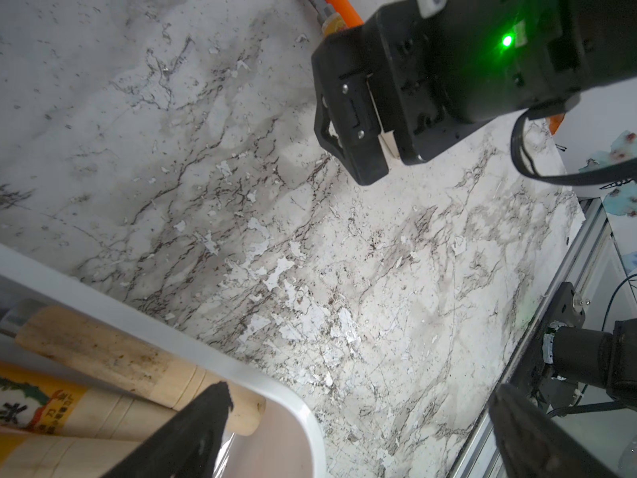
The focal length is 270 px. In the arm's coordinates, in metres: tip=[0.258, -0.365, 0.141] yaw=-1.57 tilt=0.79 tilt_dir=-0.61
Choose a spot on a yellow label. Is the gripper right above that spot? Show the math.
Yellow label: at (47, 399)
Going straight down, the gripper lands at: (271, 337)
Offset right in the image ≈ -0.111 m
Offset up in the image ≈ -0.014 m
Image right, in the arm's axes = (cos(yaw), sin(yaw)) = (cos(-1.57), sin(-1.57)) = (0.001, -1.000)
Image up, in the arm's axes = (-sin(yaw), cos(yaw)) = (1.000, 0.001)
Move = offset right × image right + offset up × image up = -0.111 × (0.001, -1.000) + (-0.014) × (1.000, 0.001) = (-0.014, 0.111) m
Goal = tip + move = (0.258, -0.365) + (-0.014, 0.111) = (0.244, -0.254) m
Distance to move = √((-0.014)² + 0.111²) = 0.112 m
Lined up (within 0.02 m)? 0.112 ≥ 0.02, so no
